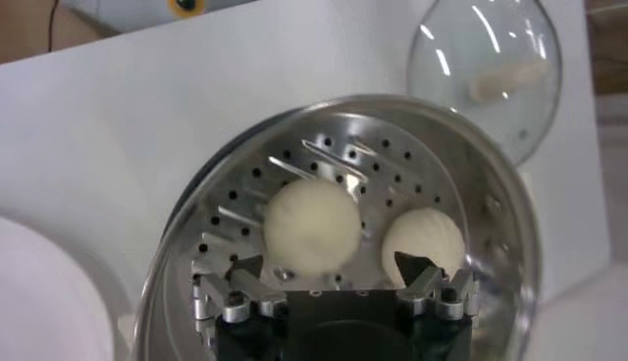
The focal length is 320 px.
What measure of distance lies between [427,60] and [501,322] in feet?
1.111

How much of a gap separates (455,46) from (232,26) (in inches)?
12.23

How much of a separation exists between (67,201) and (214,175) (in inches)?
9.28

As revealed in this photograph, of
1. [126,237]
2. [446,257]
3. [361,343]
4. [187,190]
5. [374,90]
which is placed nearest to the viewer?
[361,343]

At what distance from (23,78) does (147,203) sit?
0.167 m

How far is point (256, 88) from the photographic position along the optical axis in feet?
1.270

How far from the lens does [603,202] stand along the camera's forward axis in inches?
23.98

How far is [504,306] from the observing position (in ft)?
0.935

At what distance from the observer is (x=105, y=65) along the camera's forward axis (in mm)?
336

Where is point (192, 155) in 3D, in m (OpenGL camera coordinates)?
(-0.143, 0.036, -0.374)

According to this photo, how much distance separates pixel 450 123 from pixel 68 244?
1.313ft

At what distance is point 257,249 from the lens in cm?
25.8

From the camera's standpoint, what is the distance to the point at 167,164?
367mm

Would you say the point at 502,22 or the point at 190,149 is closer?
the point at 190,149

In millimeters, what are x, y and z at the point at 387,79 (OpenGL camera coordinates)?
(96, 144, -437)

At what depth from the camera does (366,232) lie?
28.9cm

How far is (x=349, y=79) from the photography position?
422 millimetres

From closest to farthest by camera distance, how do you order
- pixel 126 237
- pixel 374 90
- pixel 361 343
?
pixel 361 343 < pixel 126 237 < pixel 374 90

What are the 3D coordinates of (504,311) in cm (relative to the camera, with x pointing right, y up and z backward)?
(16.8, -11.1, -28.5)

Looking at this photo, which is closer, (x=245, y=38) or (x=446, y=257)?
(x=446, y=257)

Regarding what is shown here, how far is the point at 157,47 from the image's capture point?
0.349 metres

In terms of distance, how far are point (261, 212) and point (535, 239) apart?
217 mm

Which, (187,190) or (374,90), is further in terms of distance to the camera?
(374,90)
